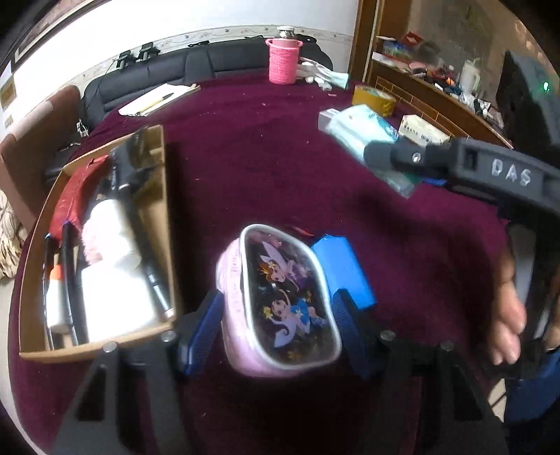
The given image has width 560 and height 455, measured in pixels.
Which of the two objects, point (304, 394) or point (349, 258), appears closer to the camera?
point (304, 394)

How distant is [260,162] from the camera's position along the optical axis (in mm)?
265

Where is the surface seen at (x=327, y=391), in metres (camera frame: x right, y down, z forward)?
(0.035, 0.113, 0.122)

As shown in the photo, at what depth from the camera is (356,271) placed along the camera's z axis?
16.1cm

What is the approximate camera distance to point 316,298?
0.129m

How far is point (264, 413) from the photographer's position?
111mm

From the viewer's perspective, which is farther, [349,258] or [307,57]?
[307,57]

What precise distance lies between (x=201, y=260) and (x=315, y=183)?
0.154 m

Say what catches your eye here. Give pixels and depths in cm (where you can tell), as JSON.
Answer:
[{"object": "cardboard box", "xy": [88, 347]}, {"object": "blue block", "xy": [345, 269], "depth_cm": 16.1}, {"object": "pack", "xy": [364, 129], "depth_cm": 12.4}, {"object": "pink cartoon-print pouch", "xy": [276, 300], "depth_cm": 11.0}]

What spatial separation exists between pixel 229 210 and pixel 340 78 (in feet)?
1.850

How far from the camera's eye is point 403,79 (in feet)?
2.744

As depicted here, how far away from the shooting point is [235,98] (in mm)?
414

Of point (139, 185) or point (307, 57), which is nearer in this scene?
point (139, 185)

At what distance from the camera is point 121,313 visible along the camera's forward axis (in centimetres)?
12.4

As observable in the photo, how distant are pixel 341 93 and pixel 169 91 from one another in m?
0.490

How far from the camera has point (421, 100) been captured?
2.570 ft

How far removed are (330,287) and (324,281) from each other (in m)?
0.014

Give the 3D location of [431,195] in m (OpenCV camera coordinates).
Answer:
(0.224, -0.058, 0.255)
